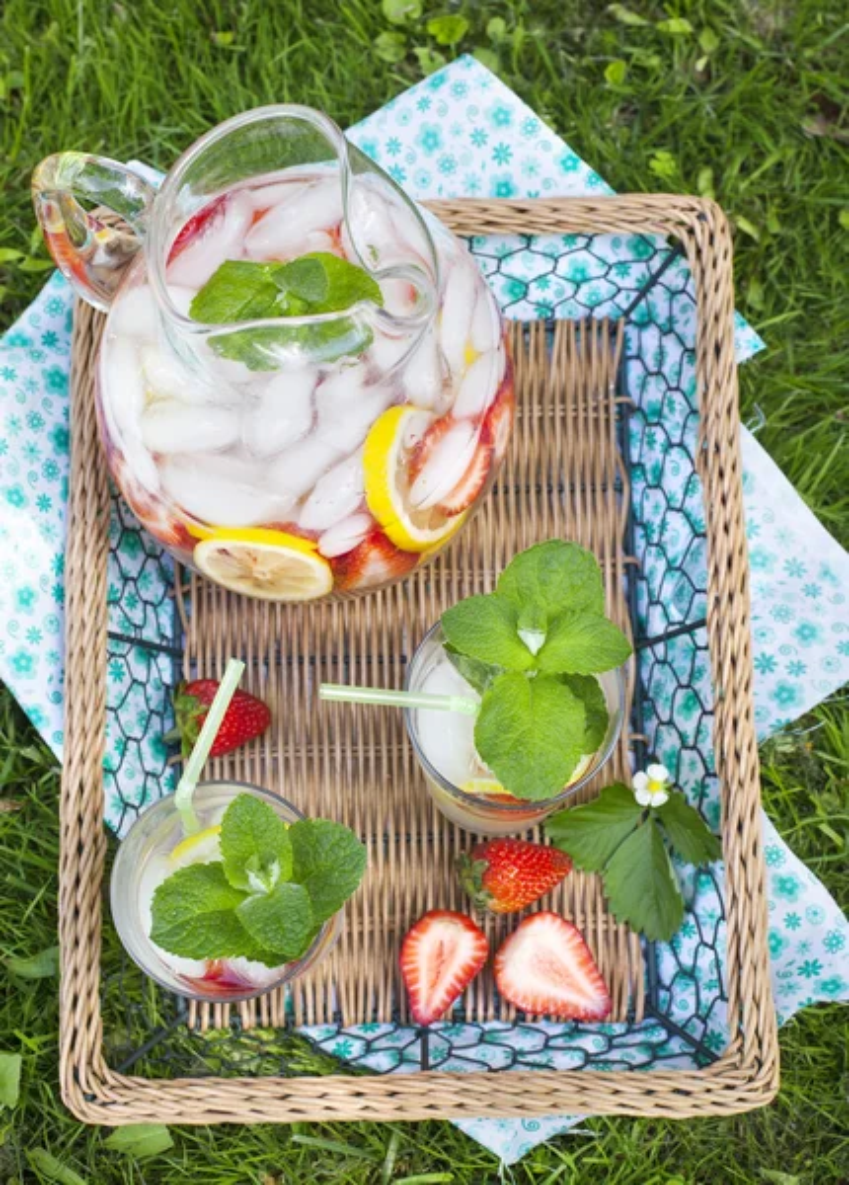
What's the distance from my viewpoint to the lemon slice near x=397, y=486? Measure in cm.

Roughly 72.7 cm.

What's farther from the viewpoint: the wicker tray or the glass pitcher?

The wicker tray.

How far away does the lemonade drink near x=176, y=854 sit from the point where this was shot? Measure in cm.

Roughly 80.5 cm.

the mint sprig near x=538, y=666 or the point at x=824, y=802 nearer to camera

The mint sprig near x=538, y=666.

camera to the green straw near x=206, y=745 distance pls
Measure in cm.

Roughly 77.6 cm.

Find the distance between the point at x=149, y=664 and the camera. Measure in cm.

Roughly 86.2 cm.

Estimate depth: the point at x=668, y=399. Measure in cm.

Roughly 87.7 cm.

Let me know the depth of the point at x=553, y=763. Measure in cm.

Roughly 73.7 cm.

